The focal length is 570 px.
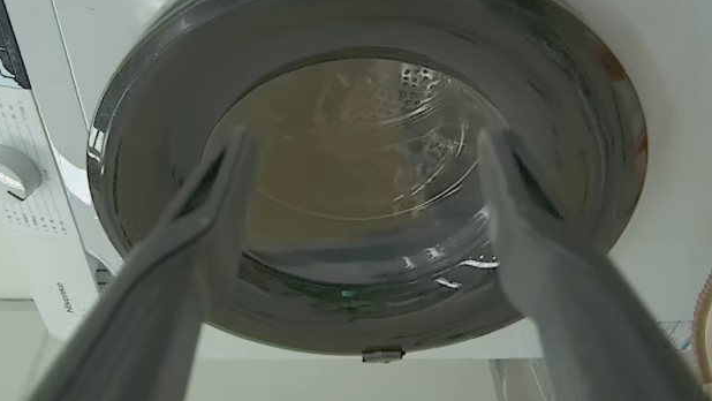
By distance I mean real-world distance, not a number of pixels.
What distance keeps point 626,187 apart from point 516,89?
0.483 feet

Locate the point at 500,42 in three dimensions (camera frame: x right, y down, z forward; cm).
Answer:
(10.6, -11.6, 40.7)

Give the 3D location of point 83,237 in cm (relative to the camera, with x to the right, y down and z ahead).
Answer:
(-28.0, 3.8, 59.5)

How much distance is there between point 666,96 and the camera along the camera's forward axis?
49.1 cm

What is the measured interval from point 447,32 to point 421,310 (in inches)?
14.16

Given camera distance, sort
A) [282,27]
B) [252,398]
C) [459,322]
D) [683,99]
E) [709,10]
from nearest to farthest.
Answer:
1. [282,27]
2. [709,10]
3. [683,99]
4. [459,322]
5. [252,398]

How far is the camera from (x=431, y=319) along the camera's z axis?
671 millimetres

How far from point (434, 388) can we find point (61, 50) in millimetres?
1312

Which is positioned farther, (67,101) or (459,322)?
(459,322)

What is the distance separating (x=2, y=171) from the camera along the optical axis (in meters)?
0.52

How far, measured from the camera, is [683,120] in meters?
0.51

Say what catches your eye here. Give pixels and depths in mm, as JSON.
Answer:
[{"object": "door", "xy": [179, 84], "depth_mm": 423}]

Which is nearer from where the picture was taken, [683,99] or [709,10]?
[709,10]

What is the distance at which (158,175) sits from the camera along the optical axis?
499 mm

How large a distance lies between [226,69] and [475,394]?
1311mm

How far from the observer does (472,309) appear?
2.161 ft

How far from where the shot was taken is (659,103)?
1.629 feet

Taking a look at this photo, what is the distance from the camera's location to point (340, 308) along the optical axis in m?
0.67
